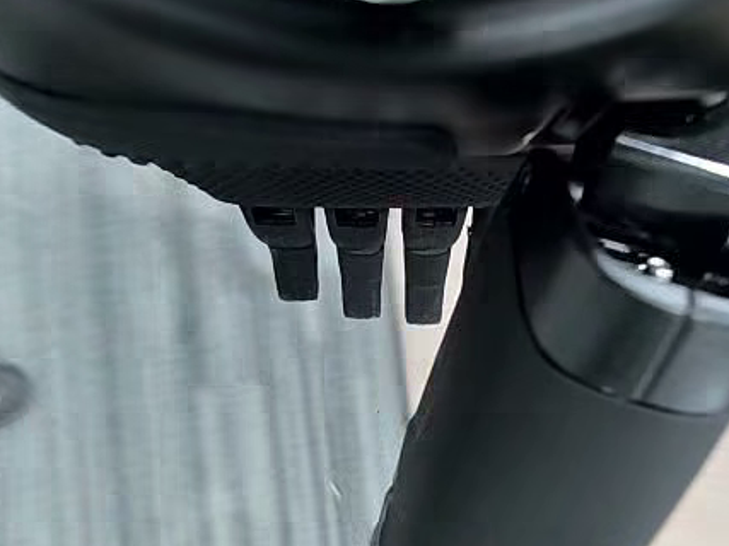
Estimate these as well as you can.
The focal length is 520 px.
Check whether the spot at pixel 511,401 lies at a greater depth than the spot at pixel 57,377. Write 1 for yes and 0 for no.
0

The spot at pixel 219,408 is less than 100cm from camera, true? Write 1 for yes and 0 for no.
1

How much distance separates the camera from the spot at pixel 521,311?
Roughly 5.9cm from the viewpoint.

